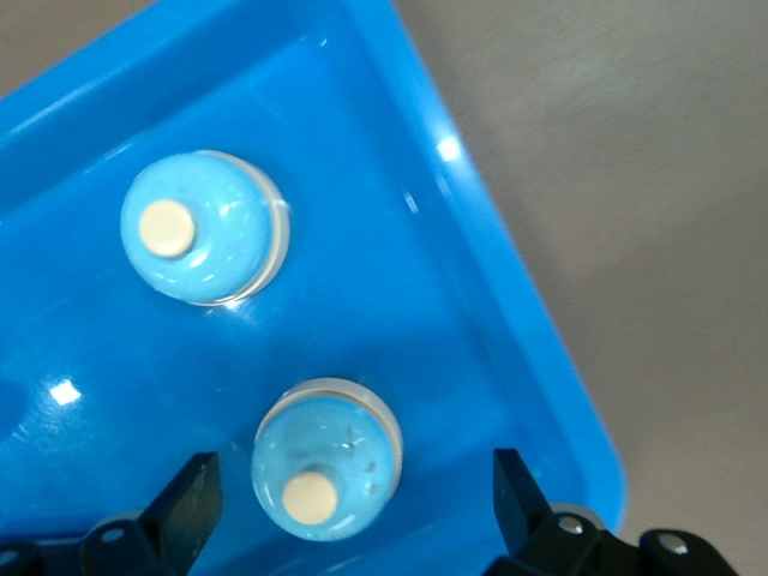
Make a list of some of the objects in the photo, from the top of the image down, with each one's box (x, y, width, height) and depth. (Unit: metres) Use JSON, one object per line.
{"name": "blue plastic tray", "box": [0, 0, 623, 575], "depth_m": 0.202}
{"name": "light blue ceramic jar", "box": [121, 151, 168, 154], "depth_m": 0.168}
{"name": "light blue ceramic jar", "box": [252, 378, 151, 163], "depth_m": 0.176}

